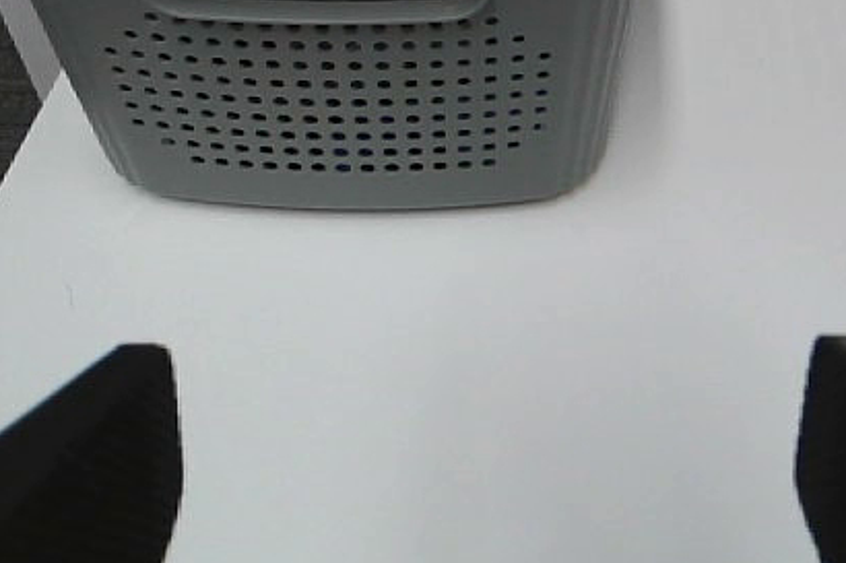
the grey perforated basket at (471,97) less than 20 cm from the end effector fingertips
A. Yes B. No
B.
